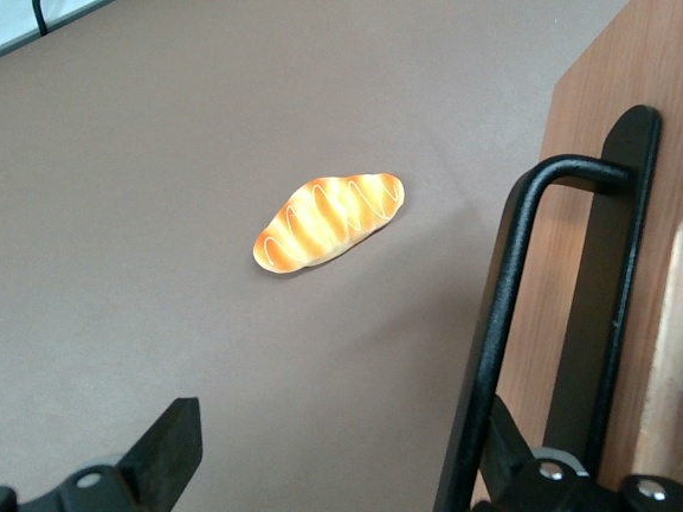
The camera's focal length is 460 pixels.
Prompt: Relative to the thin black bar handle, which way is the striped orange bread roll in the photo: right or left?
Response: left

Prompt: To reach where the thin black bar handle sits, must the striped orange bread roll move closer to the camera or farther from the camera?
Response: closer

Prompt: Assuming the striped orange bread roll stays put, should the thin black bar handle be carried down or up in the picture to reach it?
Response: up

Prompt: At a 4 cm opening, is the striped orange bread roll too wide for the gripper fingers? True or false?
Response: true

